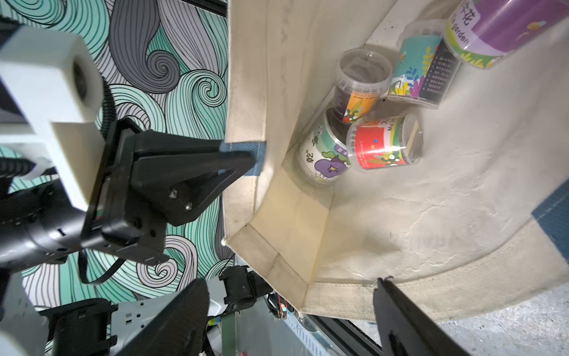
Input: So how far away from us is the point at column 168, row 40 in this picture? Roughly is fine. Tell me briefly.
Output: Close to 65 cm.
Input: How far away does the point at column 245, row 254 sit from the point where this was shot? Roughly is fine. Tell me briefly.
Output: Roughly 22 cm.
Input: Estimate the distance between the camera and the point at column 460, row 152. Roughly is fine. Tell me briefly.
Output: Depth: 22 cm.
Input: Looking at this photo, what's the depth of the point at column 273, row 254? Roughly is fine. Tell me briefly.
Output: Approximately 25 cm.
Input: In terms of distance to the camera, which is greater: the point at column 178, row 166 or the point at column 370, row 107? Tell me briefly.
Output: The point at column 370, row 107 lies farther out.
Input: camera to the point at column 356, row 104 distance pls
Roughly is fine. Tell me briefly.
Output: Its depth is about 26 cm.
